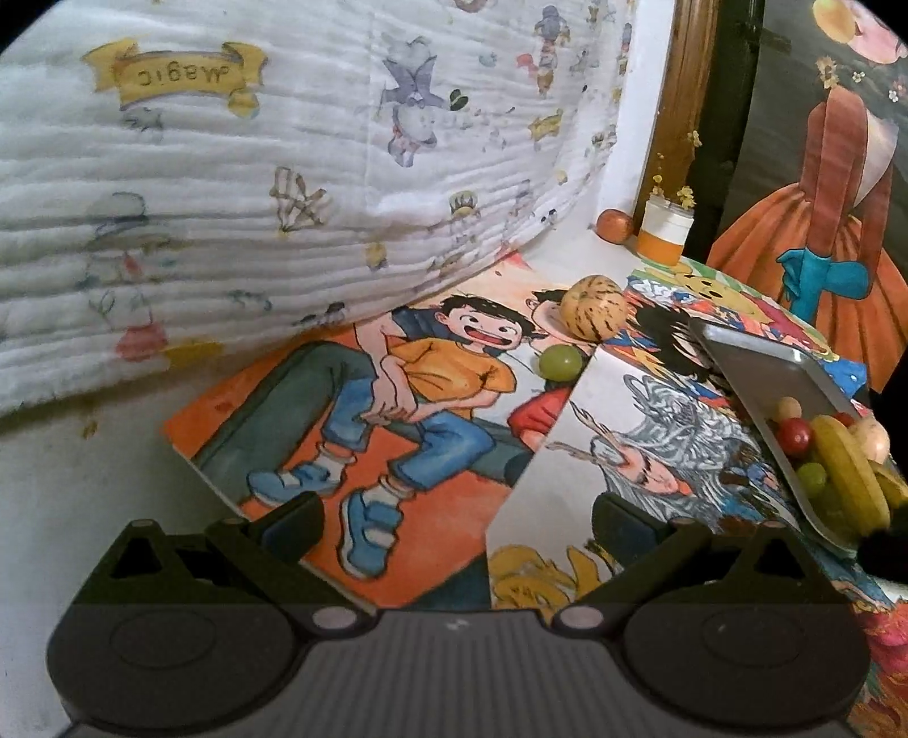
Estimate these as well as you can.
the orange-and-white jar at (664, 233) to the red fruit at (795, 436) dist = 44.0 cm
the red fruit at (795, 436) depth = 23.1 cm
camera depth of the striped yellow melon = 29.6 cm
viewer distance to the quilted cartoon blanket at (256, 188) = 14.1 cm
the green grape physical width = 3.2 cm
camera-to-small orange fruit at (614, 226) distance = 62.4 cm
